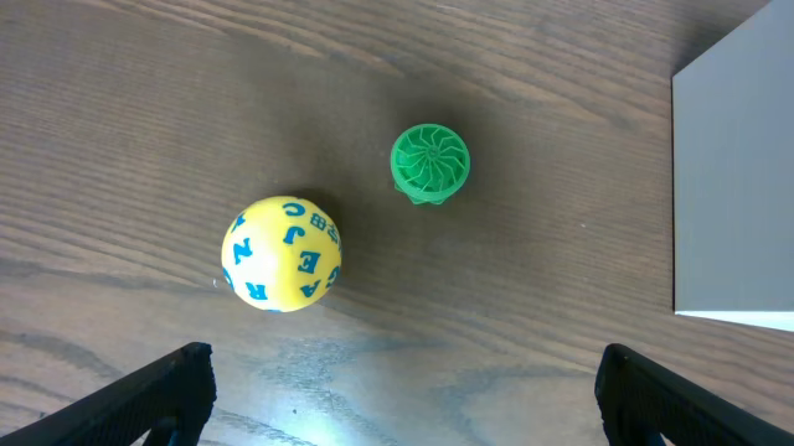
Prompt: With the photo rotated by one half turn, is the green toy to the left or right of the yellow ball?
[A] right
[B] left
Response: [B] left

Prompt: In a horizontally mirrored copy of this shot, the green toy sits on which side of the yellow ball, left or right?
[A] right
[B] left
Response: [B] left

